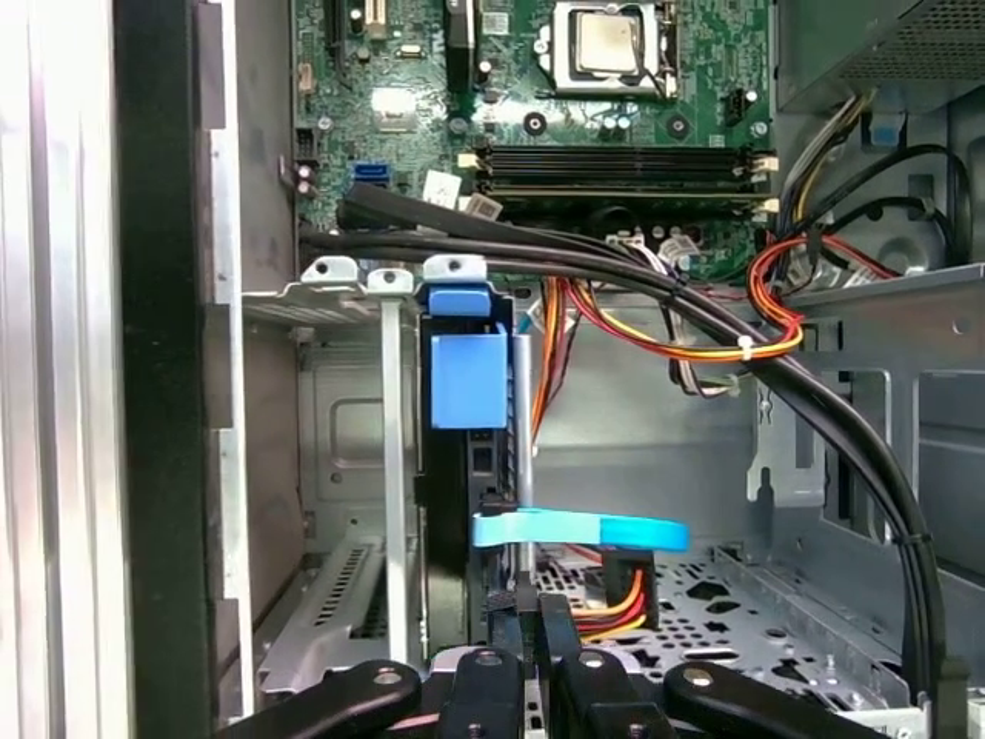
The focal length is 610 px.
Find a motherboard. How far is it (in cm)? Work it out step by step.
Location: (601, 116)
Edge pixels: (296, 139), (770, 139)
Size in pixels = 770 - 296 = 474 px
Actual size ≈ 24.2 cm
Distance = focal length × actual size / size in pixels = 610 × 24.2 / 474 = 31.1 cm
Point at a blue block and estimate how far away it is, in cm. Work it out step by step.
Location: (467, 361)
Edge pixels: (469, 334), (469, 428)
Size in pixels = 428 - 334 = 94 px
Actual size ≈ 2.6 cm
Distance = focal length × actual size / size in pixels = 610 × 2.6 / 94 = 16.9 cm
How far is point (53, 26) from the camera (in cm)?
14.4
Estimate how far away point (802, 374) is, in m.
0.231
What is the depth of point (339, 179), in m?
0.302
